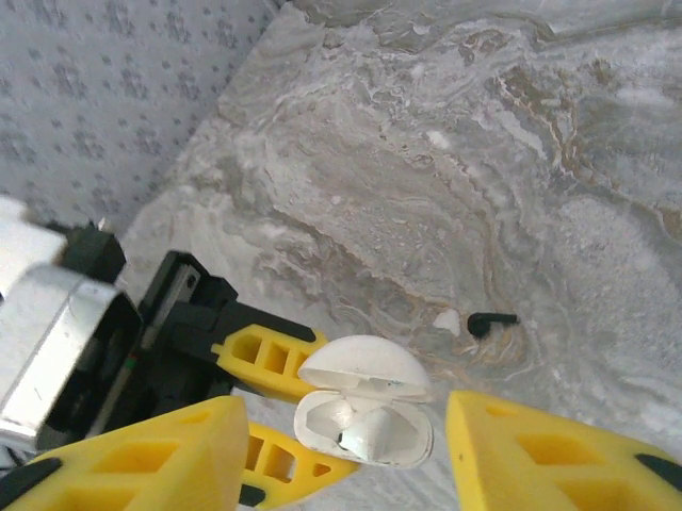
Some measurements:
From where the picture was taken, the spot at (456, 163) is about 365 millimeters away.
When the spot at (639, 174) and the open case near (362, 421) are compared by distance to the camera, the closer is the open case near (362, 421).
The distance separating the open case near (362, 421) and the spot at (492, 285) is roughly 193 millimeters.
